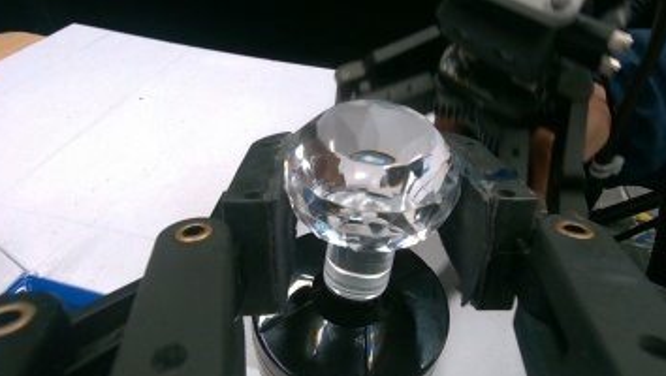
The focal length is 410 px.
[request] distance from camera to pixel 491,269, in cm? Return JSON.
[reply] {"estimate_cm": 7.7}
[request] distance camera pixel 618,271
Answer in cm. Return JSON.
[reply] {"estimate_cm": 6.0}
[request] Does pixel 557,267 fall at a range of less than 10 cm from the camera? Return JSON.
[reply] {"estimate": true}
